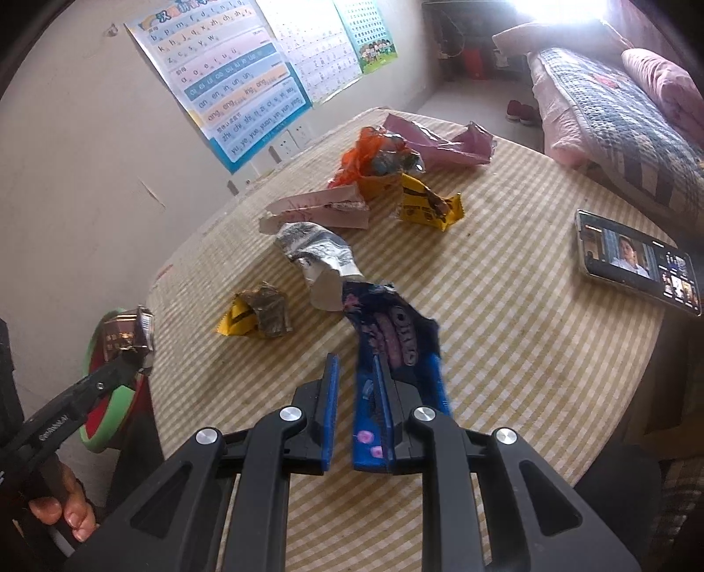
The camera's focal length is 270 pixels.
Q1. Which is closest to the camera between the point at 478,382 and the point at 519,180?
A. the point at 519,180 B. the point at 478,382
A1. B. the point at 478,382

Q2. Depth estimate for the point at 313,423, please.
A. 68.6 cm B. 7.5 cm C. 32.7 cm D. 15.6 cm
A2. B. 7.5 cm

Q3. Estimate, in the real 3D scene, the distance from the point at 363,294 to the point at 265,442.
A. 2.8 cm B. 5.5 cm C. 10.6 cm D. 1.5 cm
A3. C. 10.6 cm

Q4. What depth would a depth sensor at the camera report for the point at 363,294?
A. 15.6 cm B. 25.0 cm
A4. A. 15.6 cm

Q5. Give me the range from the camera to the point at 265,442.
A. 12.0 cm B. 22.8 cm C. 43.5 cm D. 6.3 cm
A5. D. 6.3 cm

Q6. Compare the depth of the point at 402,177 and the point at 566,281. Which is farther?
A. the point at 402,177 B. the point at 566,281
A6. A. the point at 402,177

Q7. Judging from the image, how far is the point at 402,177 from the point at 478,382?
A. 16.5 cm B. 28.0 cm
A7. A. 16.5 cm

